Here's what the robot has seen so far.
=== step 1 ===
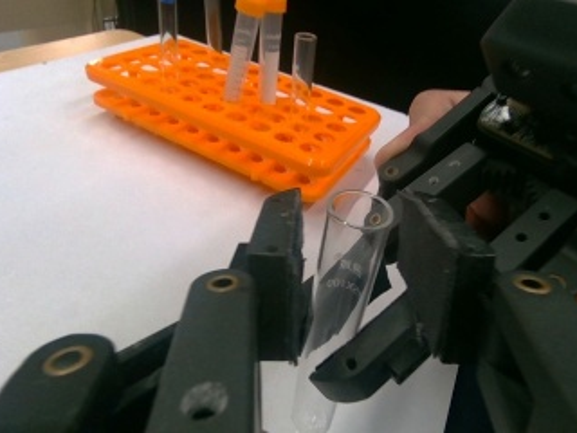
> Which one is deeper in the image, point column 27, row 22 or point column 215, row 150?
Point column 27, row 22.
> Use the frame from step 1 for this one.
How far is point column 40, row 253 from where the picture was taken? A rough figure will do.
25 centimetres.
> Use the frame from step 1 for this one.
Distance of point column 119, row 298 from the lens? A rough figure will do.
23 centimetres.
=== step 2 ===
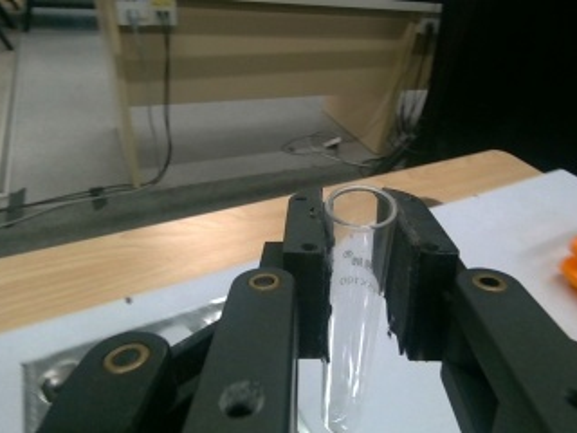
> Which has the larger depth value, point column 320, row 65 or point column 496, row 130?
Point column 320, row 65.
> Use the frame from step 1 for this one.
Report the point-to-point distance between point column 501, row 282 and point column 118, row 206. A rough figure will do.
27 centimetres.
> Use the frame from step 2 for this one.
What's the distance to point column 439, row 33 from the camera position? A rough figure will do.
133 centimetres.
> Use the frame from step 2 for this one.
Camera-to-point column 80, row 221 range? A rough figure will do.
139 centimetres.
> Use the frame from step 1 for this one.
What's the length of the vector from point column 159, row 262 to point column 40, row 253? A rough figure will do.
7 centimetres.
